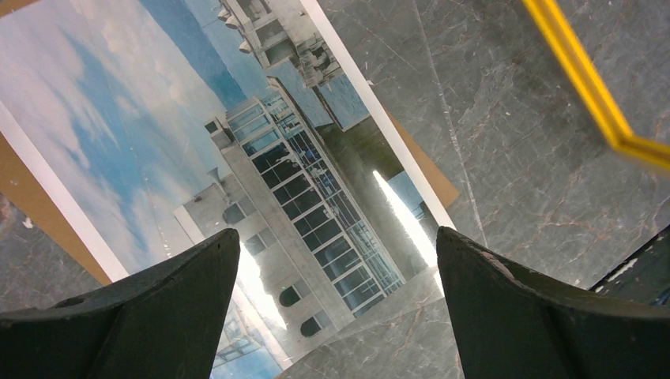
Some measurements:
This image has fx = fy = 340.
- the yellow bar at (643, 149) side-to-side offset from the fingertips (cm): 35.2 right
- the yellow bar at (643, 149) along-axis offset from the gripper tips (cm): 20.1
